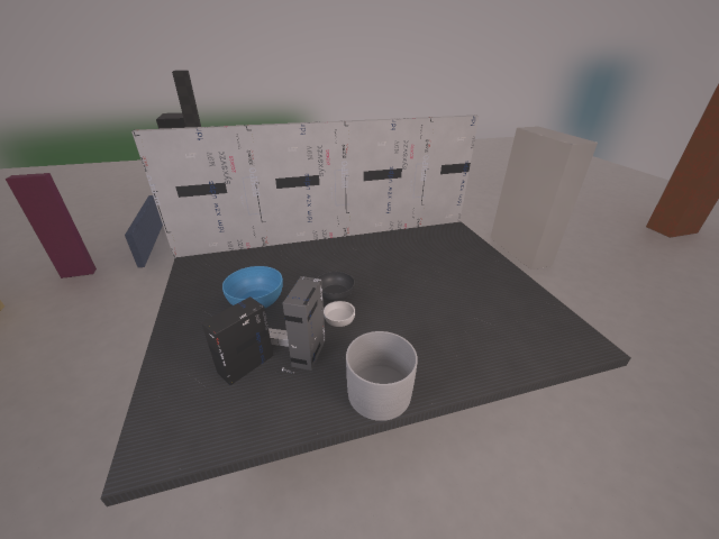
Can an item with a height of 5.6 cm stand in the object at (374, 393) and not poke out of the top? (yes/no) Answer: yes
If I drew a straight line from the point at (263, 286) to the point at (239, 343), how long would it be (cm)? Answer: 31.8
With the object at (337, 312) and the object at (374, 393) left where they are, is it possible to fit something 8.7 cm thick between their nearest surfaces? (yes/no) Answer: yes
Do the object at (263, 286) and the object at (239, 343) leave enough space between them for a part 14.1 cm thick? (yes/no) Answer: no
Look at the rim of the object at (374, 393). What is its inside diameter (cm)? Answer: 12.8
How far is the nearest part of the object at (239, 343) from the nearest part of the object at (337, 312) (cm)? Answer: 15.7
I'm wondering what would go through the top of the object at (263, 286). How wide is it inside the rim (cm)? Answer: 14.9
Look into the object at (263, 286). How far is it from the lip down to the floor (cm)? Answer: 6.2
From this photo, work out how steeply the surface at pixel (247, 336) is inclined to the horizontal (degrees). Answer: 90
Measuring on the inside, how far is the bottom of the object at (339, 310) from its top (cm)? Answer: 1.9
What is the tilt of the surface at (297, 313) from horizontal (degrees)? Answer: 90
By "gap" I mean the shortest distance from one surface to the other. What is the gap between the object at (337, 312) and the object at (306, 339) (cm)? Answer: 4.9
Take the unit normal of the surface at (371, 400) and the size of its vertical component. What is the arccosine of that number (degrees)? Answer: 89
